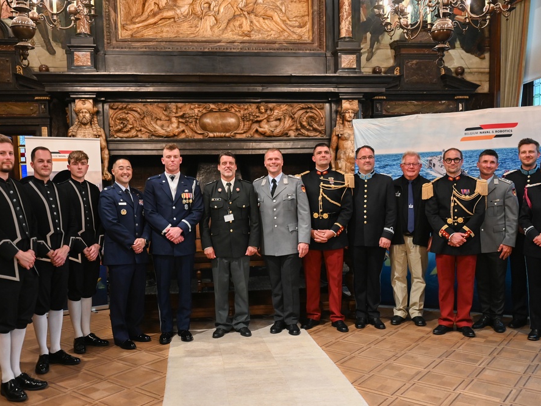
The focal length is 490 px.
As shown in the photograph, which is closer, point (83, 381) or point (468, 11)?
point (83, 381)

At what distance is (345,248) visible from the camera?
477 centimetres

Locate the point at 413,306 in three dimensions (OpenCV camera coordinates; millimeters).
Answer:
(1330, 956, 4512)

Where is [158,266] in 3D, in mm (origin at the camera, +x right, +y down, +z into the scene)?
(-925, 526, 4044)

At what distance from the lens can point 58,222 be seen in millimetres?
3530

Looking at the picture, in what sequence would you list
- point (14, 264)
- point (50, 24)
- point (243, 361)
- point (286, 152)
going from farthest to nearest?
point (286, 152), point (50, 24), point (243, 361), point (14, 264)

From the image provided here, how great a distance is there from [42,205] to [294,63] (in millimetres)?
4301

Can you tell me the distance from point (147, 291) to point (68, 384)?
1.85 meters

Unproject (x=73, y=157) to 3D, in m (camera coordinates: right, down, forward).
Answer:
(-1.59, -0.37, 3.95)

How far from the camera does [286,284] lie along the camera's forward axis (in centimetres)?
425

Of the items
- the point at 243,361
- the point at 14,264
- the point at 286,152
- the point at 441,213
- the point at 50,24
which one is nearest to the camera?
the point at 14,264

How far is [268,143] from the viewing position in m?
6.60

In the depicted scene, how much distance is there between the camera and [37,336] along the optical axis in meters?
3.49

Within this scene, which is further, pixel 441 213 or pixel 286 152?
pixel 286 152

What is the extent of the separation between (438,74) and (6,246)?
6.29 meters

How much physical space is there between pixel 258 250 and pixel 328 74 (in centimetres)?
315

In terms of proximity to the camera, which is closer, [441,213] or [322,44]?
[441,213]

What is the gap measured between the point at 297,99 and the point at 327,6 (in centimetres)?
137

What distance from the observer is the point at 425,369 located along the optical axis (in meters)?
3.37

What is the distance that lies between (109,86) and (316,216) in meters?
3.55

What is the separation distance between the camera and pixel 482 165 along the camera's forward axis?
14.0 ft

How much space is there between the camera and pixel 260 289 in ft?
16.2

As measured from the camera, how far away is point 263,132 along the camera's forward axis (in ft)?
21.7
